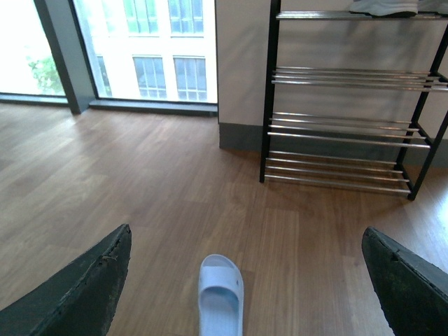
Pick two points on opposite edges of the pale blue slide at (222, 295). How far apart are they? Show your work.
Actual size ≈ 9.9 cm
Opposite edges: (198, 295), (243, 295)
Size in pixels = 243 − 198 = 45 px
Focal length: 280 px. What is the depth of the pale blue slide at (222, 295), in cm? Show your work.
Distance = focal length × actual size / size in pixels = 280 × 9.9 / 45 = 61.6 cm
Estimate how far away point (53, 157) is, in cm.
117.6
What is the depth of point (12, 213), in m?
0.883
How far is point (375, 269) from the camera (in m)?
0.091
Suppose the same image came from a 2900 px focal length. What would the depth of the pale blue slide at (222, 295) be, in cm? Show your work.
Distance = focal length × actual size / size in pixels = 2900 × 9.9 / 45 = 638.0 cm
